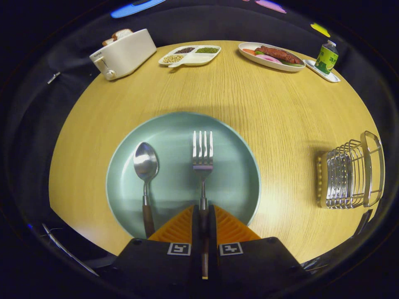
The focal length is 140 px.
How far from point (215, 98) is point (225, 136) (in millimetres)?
101

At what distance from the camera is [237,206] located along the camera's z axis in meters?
0.143

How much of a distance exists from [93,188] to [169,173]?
6.92 inches

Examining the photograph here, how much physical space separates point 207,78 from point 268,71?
15.4 cm

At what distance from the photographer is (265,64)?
24.4 centimetres

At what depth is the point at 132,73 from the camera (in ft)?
1.101

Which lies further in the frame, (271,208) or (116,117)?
(116,117)

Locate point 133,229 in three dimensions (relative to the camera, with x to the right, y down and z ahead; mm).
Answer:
(-92, 121, 138)

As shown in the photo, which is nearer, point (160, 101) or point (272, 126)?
point (272, 126)

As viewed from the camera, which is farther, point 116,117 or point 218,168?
point 116,117

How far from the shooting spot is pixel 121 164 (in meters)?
0.182

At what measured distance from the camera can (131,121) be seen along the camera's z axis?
0.238m

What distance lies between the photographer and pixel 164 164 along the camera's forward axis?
0.183 m

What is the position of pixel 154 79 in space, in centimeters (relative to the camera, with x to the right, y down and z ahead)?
(-11.6, -20.4, 28.8)

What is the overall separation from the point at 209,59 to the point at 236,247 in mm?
382

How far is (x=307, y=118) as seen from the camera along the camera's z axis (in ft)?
0.594

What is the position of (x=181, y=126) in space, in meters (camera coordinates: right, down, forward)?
(-0.027, -0.039, 0.195)

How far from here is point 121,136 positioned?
226 mm

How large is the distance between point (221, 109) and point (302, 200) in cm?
20.3

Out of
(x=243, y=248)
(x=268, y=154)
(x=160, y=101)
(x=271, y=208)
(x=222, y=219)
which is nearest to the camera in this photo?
(x=243, y=248)

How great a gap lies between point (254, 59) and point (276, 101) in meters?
0.163

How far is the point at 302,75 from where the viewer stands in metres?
0.234

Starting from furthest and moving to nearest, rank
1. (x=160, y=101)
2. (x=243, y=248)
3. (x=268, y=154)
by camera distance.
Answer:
(x=160, y=101) > (x=268, y=154) > (x=243, y=248)
